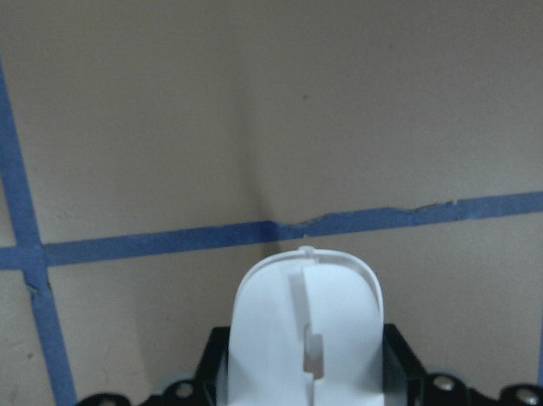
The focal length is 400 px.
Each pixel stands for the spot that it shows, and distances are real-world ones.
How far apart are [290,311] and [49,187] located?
0.364 feet

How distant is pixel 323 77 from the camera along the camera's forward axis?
0.545 feet

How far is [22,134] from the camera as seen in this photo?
0.159m

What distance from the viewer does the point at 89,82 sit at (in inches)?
6.20

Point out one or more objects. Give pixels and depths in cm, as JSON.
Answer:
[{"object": "mouse", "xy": [307, 332], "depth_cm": 13.4}]

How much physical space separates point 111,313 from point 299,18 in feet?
0.492

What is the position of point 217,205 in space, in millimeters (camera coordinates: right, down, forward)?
(-23, 1, 173)

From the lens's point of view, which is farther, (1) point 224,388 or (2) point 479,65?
(2) point 479,65

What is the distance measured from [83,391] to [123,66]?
14.8 cm

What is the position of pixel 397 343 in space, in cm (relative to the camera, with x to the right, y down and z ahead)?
(4.3, 4.8, 13.7)

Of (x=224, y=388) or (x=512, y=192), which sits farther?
(x=512, y=192)

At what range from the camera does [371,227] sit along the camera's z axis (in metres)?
0.182

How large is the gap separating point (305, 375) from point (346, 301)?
0.029m

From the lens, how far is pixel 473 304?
19.6cm

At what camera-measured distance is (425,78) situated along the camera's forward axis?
170mm

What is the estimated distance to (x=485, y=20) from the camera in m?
0.167

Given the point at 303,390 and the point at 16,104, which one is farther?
the point at 16,104

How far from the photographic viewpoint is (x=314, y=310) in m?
0.134
